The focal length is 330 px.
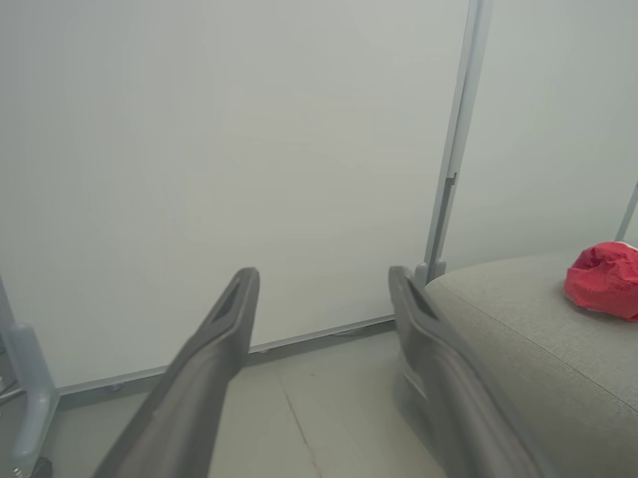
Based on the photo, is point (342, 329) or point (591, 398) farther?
point (342, 329)

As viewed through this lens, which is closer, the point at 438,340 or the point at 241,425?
the point at 438,340

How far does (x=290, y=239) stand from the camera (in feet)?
2.424

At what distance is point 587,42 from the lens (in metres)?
0.868

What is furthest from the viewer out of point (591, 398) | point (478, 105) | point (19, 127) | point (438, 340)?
point (478, 105)

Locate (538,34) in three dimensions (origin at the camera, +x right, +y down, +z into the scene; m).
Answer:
(0.574, -0.536, 0.797)

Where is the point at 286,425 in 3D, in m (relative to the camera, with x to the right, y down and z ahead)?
(-0.070, 0.391, 0.682)

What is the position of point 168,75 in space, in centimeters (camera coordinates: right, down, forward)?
(-24.5, -26.6, 51.8)

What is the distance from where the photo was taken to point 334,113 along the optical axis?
2.185 feet

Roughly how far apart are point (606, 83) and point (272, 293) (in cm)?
122.2

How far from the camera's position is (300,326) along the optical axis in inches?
33.76

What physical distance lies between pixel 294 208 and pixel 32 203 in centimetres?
45.1

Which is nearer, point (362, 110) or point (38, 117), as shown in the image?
point (38, 117)

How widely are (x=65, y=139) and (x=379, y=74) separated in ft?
1.921

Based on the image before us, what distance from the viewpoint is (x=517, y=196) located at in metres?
1.007

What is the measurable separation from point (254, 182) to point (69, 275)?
0.368 meters

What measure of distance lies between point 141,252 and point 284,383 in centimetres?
44.3

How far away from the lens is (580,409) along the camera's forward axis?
378 mm

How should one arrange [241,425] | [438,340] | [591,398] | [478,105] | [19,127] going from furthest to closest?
1. [478,105]
2. [241,425]
3. [19,127]
4. [591,398]
5. [438,340]

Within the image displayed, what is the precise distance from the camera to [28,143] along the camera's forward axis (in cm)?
47.7

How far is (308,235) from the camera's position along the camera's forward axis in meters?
0.755

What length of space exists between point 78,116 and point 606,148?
1526mm

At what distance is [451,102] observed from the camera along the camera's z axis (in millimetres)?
783
